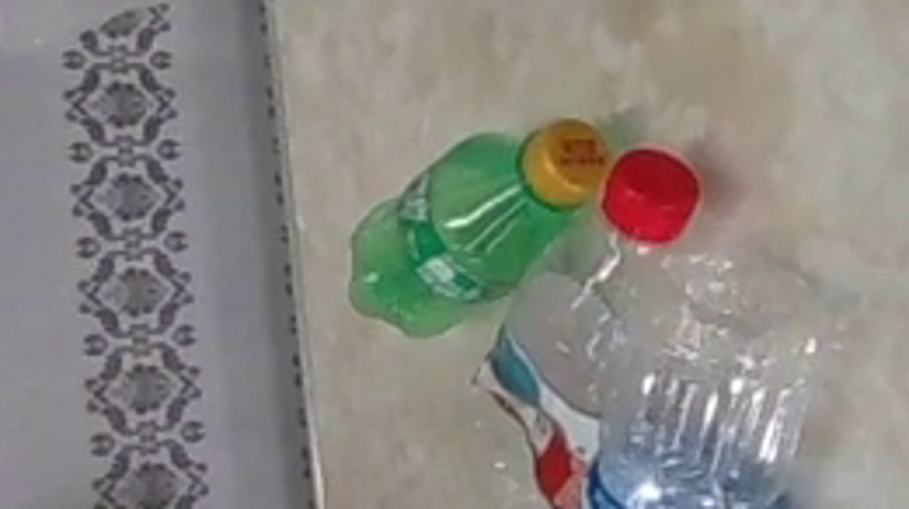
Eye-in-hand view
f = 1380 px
[INFO] the lime-label bottle seen at (440, 252) - width (centimetres): 6
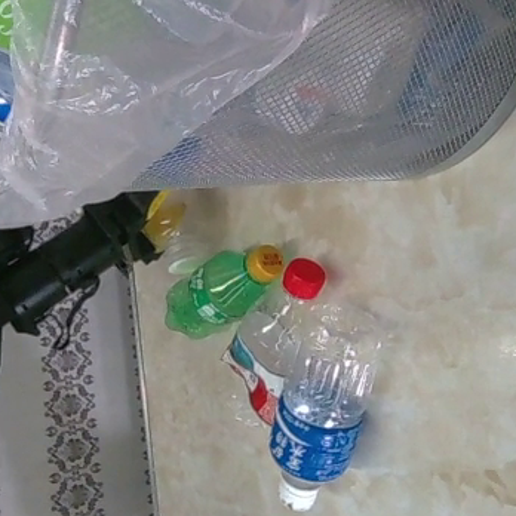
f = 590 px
[INFO] the blue-labelled bottle seen at (328, 386) - width (centimetres): 6
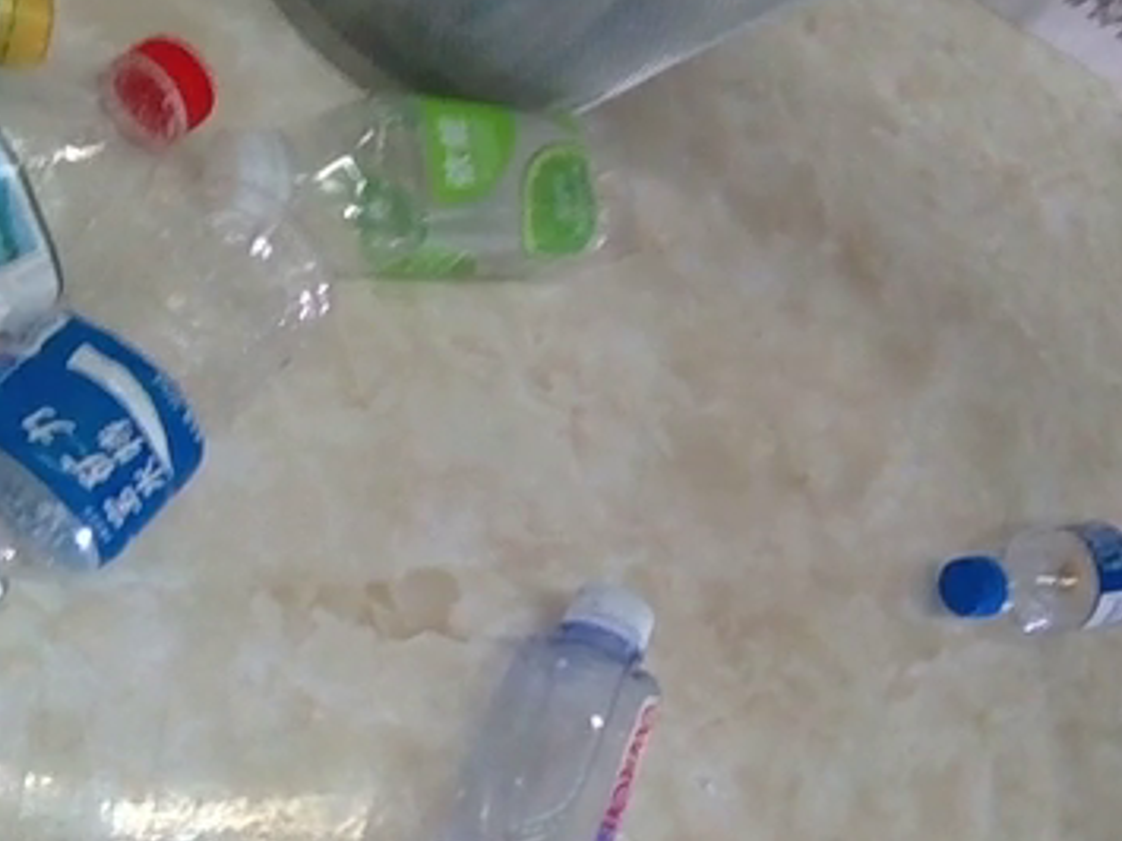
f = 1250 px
[INFO] the red cap seen at (162, 86) - width (centimetres): 3
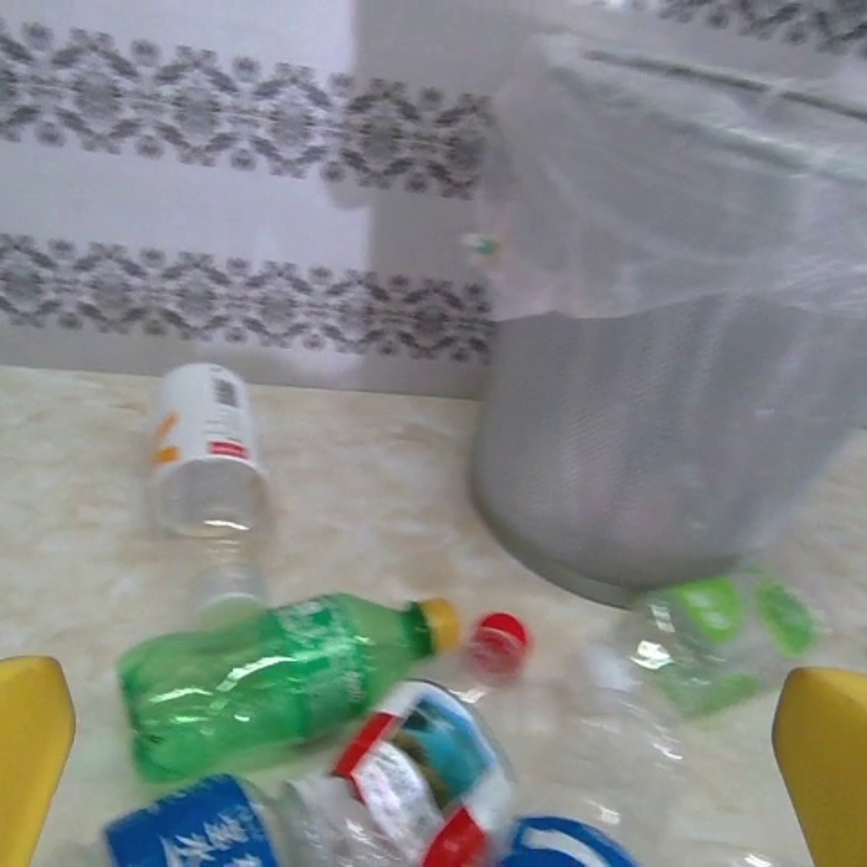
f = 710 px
[INFO] the green bottle seen at (255, 687) - width (centimetres): 6
